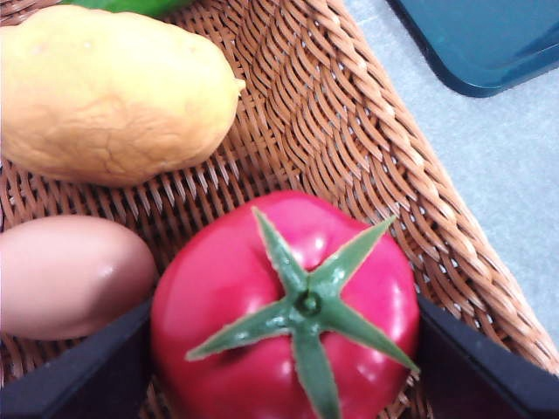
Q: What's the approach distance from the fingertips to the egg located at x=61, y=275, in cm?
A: 1.3 cm
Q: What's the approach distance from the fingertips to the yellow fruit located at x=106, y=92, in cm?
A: 3.3 cm
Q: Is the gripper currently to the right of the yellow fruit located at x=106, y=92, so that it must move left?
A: yes
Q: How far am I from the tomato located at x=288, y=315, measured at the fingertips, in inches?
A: 0.9 in
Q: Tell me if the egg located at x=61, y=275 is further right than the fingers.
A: no
